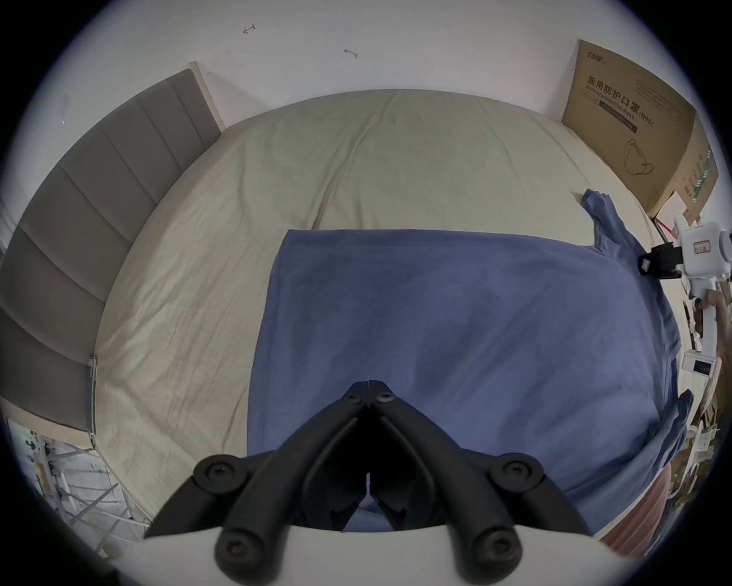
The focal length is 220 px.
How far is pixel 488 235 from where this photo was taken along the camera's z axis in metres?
0.199

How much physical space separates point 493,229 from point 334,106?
23.15 inches

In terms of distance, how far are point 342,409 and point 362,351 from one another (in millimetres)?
84

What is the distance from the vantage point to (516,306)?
165mm

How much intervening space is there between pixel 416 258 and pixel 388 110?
1.554 ft

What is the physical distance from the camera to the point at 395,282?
0.612 feet

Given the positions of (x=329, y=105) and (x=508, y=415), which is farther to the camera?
(x=329, y=105)

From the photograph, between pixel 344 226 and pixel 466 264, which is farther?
pixel 344 226

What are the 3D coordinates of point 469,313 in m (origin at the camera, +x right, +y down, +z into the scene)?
(0.084, 0.016, 0.164)

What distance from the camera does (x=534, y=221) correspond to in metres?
0.211

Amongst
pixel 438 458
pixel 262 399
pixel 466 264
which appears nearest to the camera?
pixel 438 458

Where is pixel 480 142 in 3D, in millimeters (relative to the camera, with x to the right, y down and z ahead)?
(216, -286, 308)

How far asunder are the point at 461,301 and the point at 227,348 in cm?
21.8

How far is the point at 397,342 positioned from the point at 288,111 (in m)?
0.786

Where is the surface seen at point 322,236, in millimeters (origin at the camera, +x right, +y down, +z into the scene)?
(-46, -61, 220)

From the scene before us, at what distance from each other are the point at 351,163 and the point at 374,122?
0.190 m

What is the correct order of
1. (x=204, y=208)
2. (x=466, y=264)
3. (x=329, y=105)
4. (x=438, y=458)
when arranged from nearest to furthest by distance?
(x=438, y=458) → (x=466, y=264) → (x=204, y=208) → (x=329, y=105)

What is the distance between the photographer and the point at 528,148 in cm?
30.6

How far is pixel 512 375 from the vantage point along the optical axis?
0.465 feet

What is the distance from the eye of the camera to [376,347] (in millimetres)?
165

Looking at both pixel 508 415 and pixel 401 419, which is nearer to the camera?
pixel 401 419

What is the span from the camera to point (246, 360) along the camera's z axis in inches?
6.72

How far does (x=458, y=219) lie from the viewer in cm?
21.9
